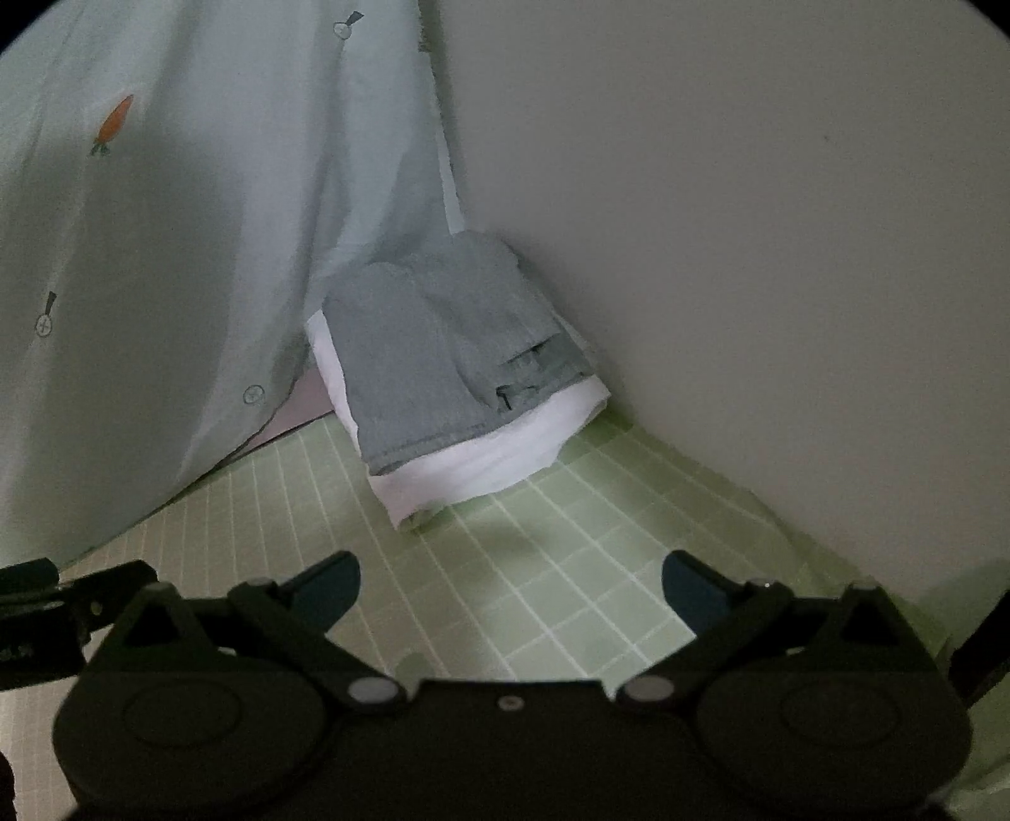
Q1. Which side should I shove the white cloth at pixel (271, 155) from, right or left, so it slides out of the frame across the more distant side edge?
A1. left

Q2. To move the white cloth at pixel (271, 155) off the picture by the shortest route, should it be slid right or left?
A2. left

